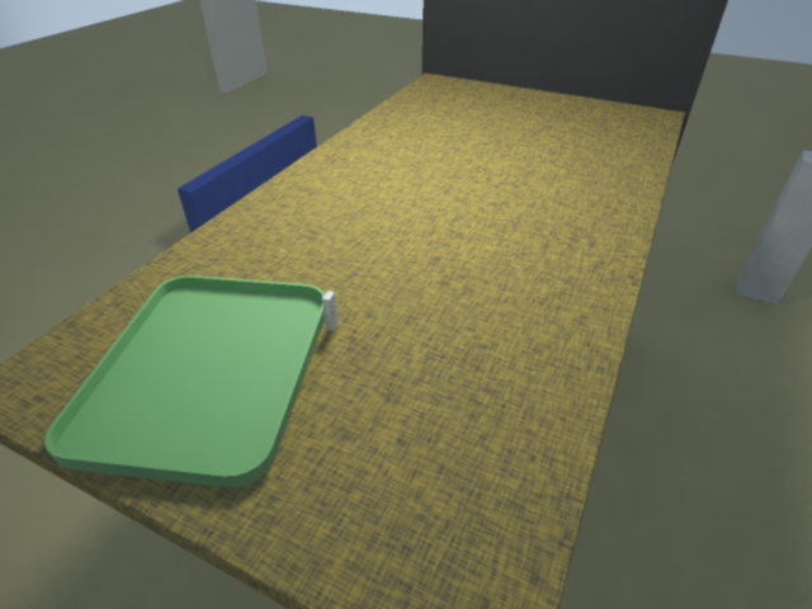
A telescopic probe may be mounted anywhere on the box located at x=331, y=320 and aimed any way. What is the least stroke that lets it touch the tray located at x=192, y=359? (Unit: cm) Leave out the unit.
0.6
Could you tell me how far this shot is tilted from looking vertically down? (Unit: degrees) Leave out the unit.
50
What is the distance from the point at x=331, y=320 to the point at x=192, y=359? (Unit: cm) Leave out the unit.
17.6
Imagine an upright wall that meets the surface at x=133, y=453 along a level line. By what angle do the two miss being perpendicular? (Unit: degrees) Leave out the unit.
0
